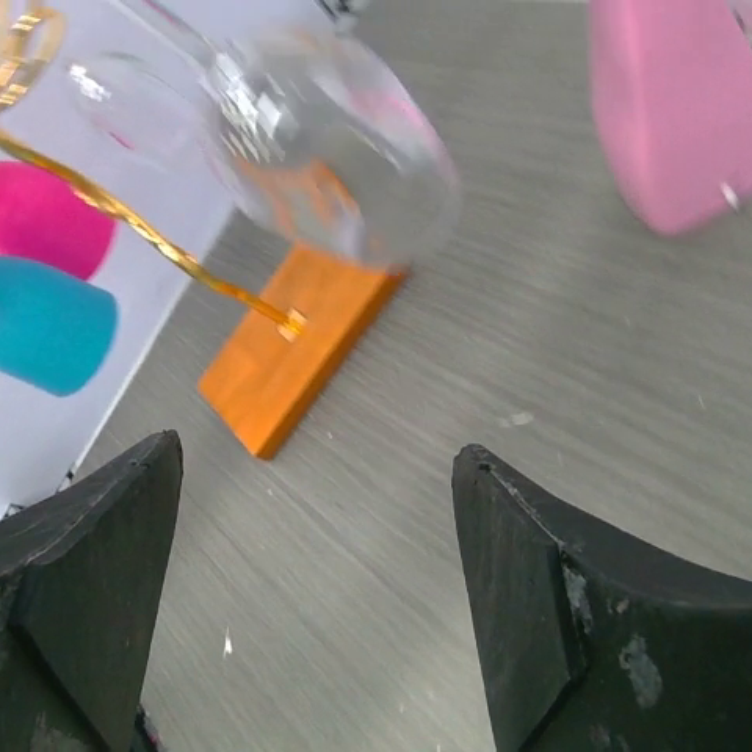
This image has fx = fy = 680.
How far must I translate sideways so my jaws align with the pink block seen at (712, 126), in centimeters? 21.4 centimeters to the right
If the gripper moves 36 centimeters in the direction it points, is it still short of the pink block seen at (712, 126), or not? No
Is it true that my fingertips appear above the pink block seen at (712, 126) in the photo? No
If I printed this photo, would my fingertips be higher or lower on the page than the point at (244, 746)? Higher
